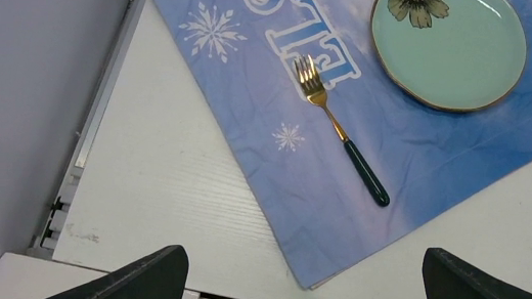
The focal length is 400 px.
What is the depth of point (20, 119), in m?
0.355
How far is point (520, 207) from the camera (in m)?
0.468
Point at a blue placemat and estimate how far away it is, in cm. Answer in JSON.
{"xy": [240, 14], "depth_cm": 46.2}
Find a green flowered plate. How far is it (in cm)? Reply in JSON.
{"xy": [448, 35], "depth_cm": 49.4}
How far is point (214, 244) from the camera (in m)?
0.409
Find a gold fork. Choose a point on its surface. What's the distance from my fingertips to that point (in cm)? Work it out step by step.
Where the fingertips would meet: pixel (305, 253), depth ≈ 14.9 cm
Gold fork: pixel (311, 84), depth ≈ 45.4 cm
Forward = object depth - fingertip depth = 45.4 - 14.9 = 30.5 cm
Right of the fingertips ≈ -0.4 cm
Down from the fingertips ≈ -15.7 cm
Distance = sqrt(forward^2 + right^2 + down^2) = sqrt(30.5^2 + (-0.4)^2 + (-15.7)^2) = 34.3 cm
